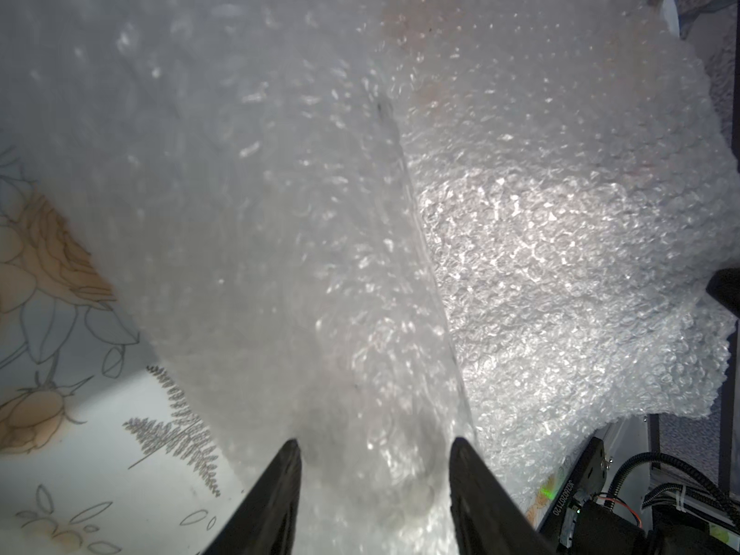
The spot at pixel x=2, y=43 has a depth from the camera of 9.1cm.
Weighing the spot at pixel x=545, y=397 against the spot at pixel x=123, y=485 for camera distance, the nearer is the spot at pixel x=123, y=485.
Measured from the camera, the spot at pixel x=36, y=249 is 9.6cm away.
